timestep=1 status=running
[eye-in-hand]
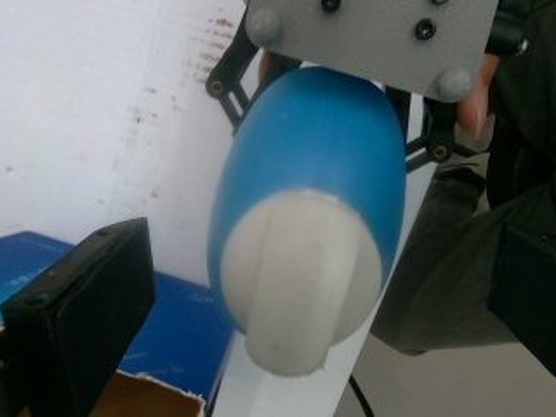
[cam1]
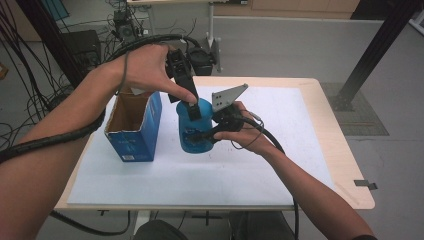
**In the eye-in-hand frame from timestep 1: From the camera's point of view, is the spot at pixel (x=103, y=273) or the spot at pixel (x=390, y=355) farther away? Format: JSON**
{"value": "spot at pixel (x=390, y=355)"}

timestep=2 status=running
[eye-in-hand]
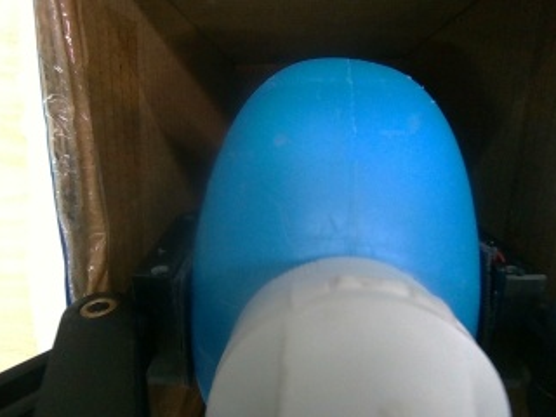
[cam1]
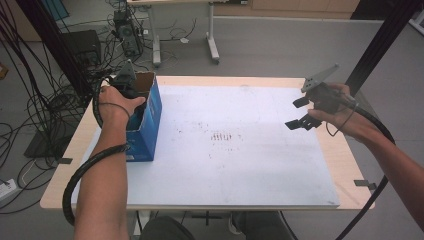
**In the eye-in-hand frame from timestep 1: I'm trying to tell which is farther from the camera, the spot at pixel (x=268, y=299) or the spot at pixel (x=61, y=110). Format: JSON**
{"value": "spot at pixel (x=61, y=110)"}

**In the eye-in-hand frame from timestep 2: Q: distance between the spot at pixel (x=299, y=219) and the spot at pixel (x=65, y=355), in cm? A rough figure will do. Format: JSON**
{"value_cm": 4}

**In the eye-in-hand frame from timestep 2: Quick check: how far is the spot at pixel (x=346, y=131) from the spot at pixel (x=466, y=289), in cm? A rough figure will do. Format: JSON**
{"value_cm": 4}

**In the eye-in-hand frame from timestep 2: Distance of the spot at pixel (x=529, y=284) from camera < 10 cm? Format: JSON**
{"value": true}

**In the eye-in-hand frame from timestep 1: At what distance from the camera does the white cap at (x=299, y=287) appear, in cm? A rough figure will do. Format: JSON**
{"value_cm": 6}

